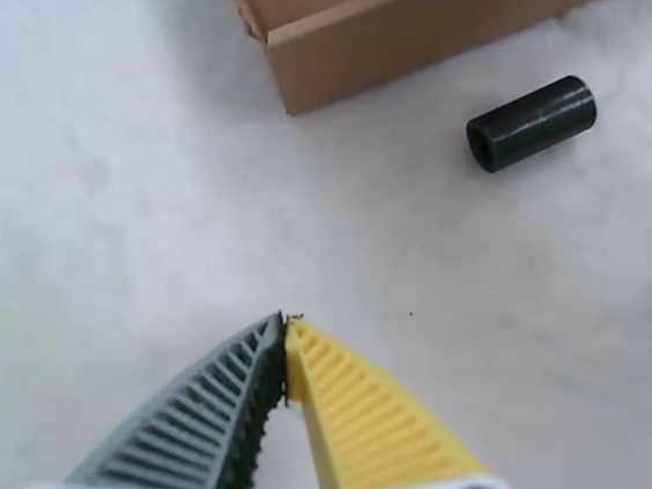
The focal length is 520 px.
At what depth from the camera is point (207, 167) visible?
18.6 cm

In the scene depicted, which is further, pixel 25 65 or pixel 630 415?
pixel 25 65

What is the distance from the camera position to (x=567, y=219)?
0.534ft

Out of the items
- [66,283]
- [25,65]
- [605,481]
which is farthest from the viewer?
[25,65]

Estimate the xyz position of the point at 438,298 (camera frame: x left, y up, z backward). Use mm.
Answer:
(-34, -17, -161)

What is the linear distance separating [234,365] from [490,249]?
3.60 inches

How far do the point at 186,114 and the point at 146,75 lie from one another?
0.086 ft

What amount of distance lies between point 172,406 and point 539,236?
120mm

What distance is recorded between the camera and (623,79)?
0.17 metres

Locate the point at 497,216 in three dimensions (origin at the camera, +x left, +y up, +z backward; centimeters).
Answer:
(-5.4, 0.9, -16.6)

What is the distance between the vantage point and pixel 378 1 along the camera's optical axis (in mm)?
149

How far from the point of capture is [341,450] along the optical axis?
9.1 centimetres

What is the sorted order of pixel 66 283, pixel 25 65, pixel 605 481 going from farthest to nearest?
pixel 25 65 > pixel 66 283 > pixel 605 481

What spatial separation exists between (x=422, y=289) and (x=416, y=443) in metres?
0.08

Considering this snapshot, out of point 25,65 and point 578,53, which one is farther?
point 25,65

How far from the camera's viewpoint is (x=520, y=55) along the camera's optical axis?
0.18 meters

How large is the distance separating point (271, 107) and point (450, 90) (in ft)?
0.21

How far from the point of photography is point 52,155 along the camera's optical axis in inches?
7.75

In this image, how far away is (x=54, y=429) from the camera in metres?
0.16

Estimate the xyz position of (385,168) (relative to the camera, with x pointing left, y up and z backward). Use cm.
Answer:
(-2.0, 2.6, -17.7)

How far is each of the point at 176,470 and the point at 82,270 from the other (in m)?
0.12

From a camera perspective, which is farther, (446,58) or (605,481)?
(446,58)

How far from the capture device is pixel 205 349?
0.543ft
